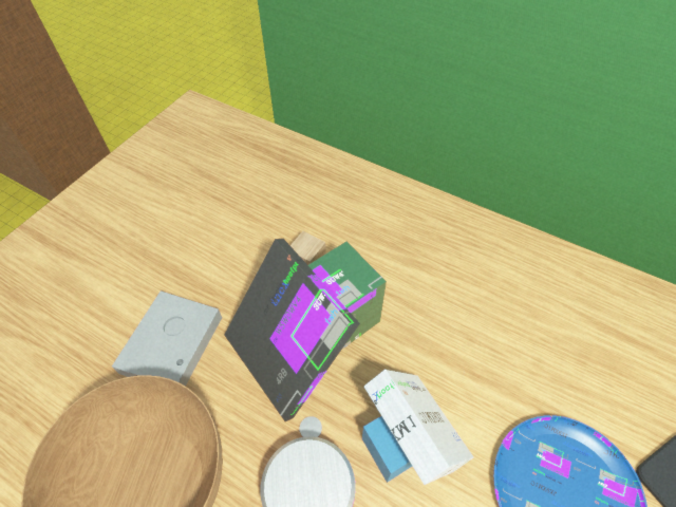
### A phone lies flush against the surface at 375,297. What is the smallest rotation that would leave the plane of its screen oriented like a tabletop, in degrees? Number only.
90

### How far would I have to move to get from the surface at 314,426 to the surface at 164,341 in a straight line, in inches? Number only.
7.3

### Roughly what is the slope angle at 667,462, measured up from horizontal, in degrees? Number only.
0

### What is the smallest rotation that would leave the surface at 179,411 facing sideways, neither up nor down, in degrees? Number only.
34

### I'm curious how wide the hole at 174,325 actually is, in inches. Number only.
0.9

